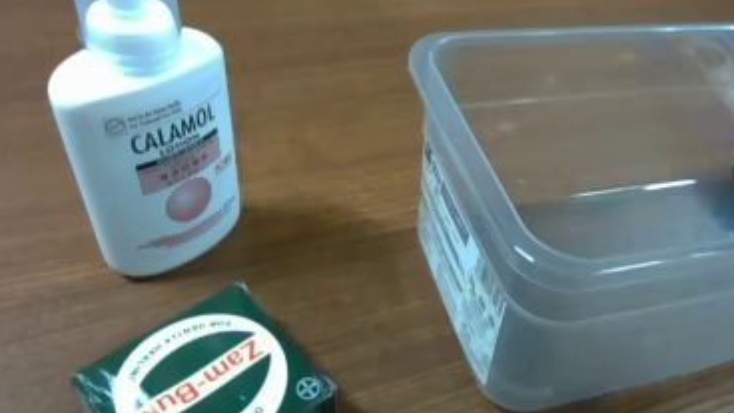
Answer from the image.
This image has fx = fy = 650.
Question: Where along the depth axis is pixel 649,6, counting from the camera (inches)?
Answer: 20.8in, roughly.

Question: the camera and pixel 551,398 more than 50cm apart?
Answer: no

